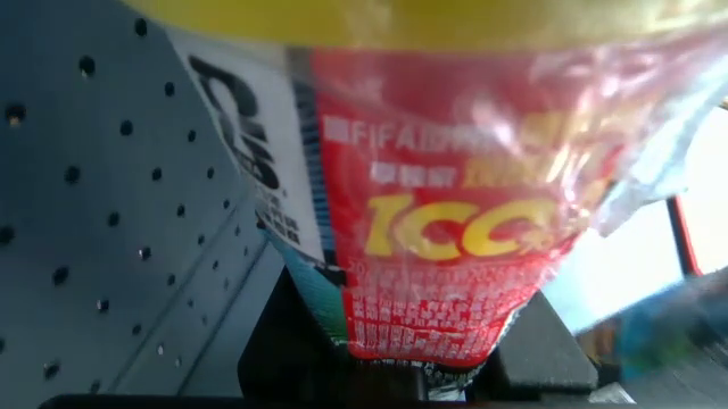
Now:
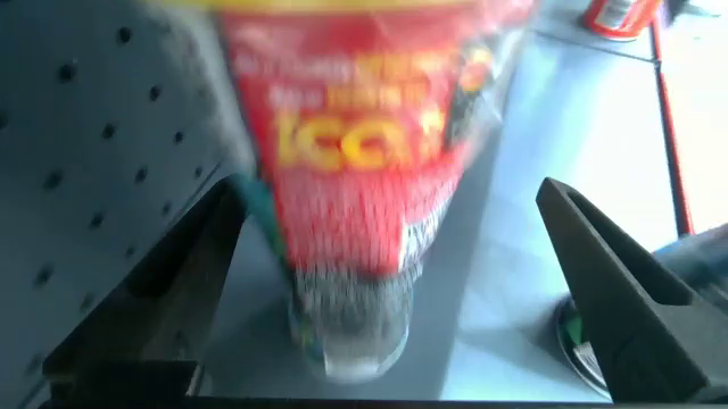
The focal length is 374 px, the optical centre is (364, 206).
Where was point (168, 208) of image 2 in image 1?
[173, 279]
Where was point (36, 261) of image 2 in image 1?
[46, 362]
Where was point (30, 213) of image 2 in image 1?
[39, 317]
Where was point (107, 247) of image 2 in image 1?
[115, 332]
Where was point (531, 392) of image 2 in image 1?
out of view
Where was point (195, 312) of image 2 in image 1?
on the gripper
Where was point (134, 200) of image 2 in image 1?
[140, 282]
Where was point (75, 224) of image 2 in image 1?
[83, 318]
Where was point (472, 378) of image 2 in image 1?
out of view
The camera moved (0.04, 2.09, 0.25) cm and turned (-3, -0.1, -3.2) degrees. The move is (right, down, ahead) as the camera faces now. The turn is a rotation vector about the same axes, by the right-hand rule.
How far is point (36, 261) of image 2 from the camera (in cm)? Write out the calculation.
Same point in image 1: (46, 362)
Lens distortion: small
Corrected for the turn = (46, 362) rotated by (3, 0.1, 3.2) degrees = (46, 322)
Shift in y = 322 - 261 = 61 px
Pixels from centre = 322 - 206 = 116 px
Depth = (focal length · move down - pixels from centre · move ahead) / shift = (374 · 2.09 - 116 · 0.25) / 61 = (781.66 - 29) / 61 = 752.66 / 61 = 12.3 cm
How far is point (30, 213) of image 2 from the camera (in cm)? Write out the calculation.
Same point in image 1: (39, 317)
Lens distortion: small
Corrected for the turn = (39, 317) rotated by (3, 0.1, 3.2) degrees = (39, 278)
Shift in y = 278 - 213 = 65 px
Pixels from centre = 278 - 206 = 72 px
Depth = (focal length · move down - pixels from centre · move ahead) / shift = (374 · 2.09 - 72 · 0.25) / 65 = (781.66 - 18) / 65 = 763.66 / 65 = 11.7 cm
